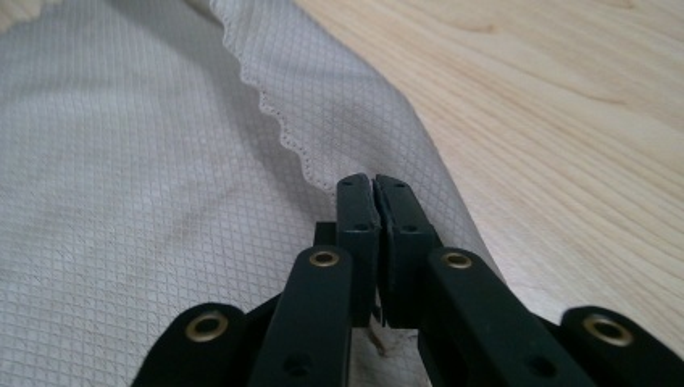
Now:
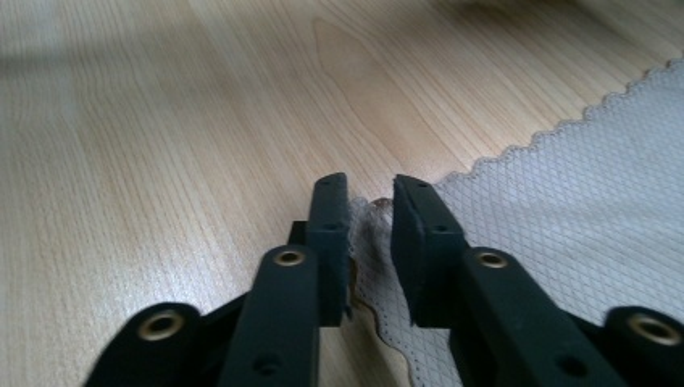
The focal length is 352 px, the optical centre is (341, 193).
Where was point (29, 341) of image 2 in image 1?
out of view
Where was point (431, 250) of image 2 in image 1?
on the gripper
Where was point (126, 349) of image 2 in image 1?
on the gripper
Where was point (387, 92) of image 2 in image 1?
out of view
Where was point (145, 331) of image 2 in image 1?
on the gripper
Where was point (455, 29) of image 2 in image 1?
out of view
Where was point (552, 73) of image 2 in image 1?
out of view
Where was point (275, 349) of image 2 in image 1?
on the gripper
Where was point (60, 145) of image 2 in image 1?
out of view
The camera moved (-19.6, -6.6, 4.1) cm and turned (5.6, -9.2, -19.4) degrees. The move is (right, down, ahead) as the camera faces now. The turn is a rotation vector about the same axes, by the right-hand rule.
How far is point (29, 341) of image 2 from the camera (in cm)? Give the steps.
In image 1: out of view, so can't triangulate
Depth ≈ 9.6 cm
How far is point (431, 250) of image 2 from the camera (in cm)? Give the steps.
In image 1: it moves with the camera, so can't triangulate
Depth ≈ 7.2 cm
